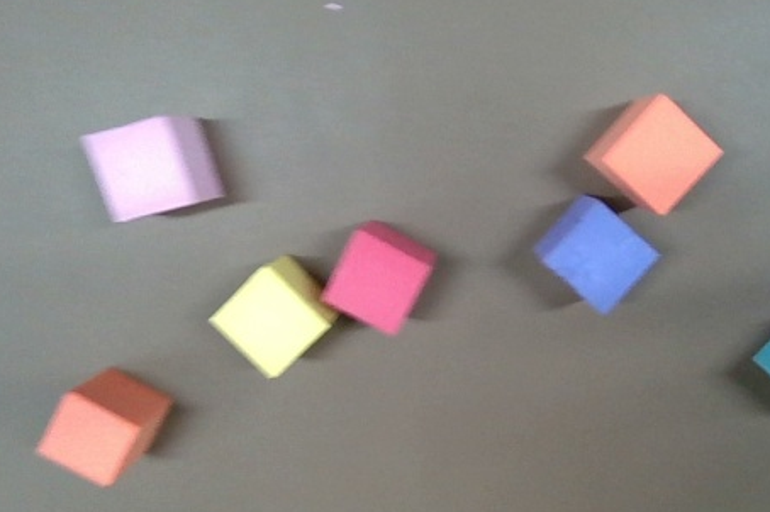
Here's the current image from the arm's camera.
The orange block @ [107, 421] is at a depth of 50.3 cm.
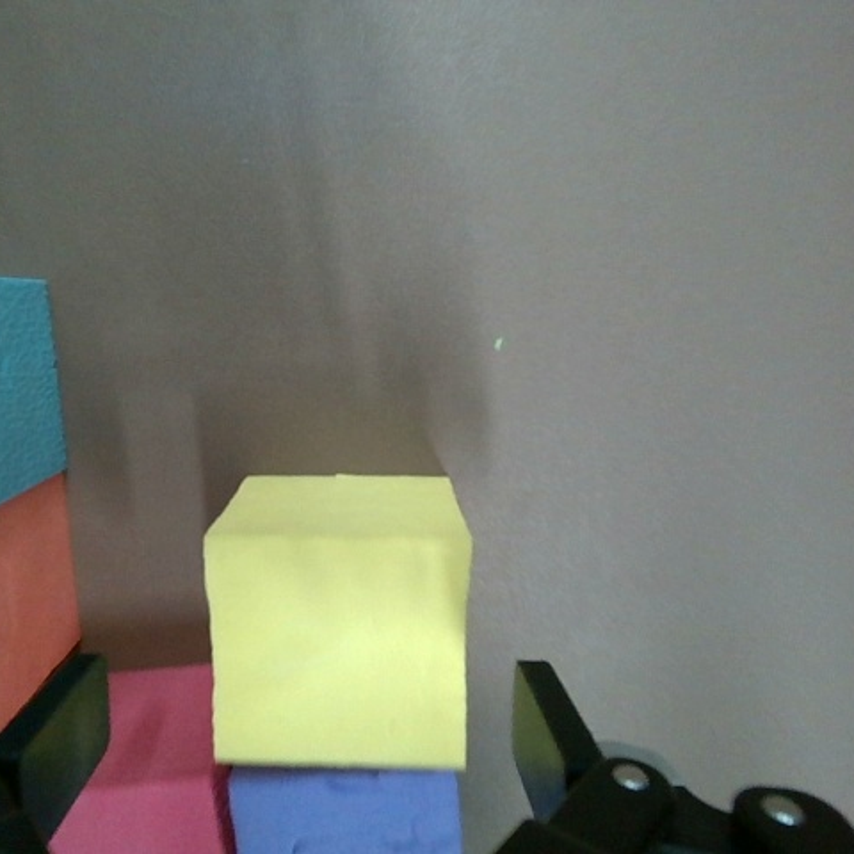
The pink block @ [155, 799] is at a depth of 17.4 cm.
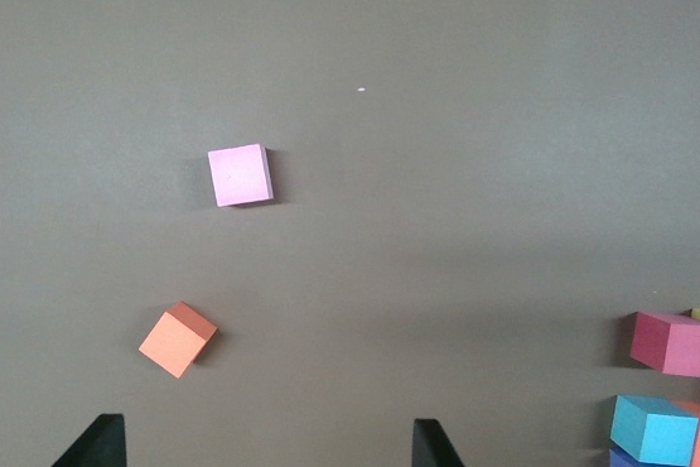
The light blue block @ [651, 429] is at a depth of 57.0 cm.
